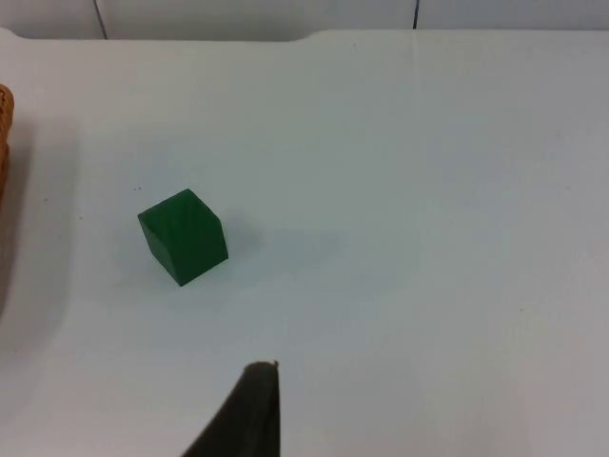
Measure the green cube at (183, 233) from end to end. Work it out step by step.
True size ≈ 6.7 cm
Opposite edges: (164, 201), (206, 270)
Size in pixels = sqrt((206 - 164)^2 + (270 - 201)^2) = 81 px
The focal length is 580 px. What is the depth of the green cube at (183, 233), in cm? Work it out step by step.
Depth = focal length * true size / size in pixels = 580 * 6.7 / 81 = 48.0 cm
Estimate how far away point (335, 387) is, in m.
0.419
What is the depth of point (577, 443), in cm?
38.8
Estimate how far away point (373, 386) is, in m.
0.420
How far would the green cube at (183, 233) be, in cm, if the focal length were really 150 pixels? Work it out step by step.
Depth = focal length * true size / size in pixels = 150 * 6.7 / 81 = 12.4 cm
